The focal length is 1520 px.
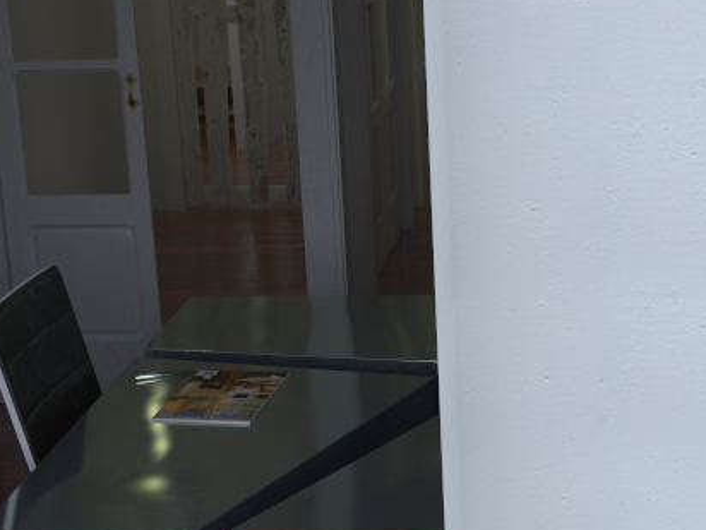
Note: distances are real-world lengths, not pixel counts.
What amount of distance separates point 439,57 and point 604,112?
0.22m

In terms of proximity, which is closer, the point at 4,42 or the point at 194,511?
the point at 194,511

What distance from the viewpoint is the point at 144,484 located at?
9.63 feet

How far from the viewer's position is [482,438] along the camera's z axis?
2005 millimetres

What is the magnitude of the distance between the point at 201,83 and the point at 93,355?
221 inches

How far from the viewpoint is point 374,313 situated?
3.91m

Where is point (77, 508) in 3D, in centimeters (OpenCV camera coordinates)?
(-51, 45, 285)

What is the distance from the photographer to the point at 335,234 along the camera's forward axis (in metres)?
4.98

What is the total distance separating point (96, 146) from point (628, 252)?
3.39 metres

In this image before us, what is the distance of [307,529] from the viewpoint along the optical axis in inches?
106

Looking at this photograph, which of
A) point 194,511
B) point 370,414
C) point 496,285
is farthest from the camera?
point 370,414

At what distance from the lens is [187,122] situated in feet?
26.1

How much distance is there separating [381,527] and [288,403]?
0.67 meters

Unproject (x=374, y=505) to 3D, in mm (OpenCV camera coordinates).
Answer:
(40, 437, 2784)

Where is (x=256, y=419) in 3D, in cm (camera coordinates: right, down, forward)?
(-20, 33, 323)

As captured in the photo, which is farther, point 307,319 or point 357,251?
point 357,251

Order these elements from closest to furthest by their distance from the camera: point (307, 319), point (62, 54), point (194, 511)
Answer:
point (194, 511) < point (307, 319) < point (62, 54)

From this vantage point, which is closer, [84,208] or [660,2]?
[660,2]

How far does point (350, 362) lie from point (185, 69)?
4.55 meters

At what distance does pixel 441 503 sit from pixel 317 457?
0.35 meters

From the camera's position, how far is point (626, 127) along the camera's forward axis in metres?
1.86

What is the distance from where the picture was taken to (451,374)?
1.91 meters

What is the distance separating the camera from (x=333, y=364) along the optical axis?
360 centimetres
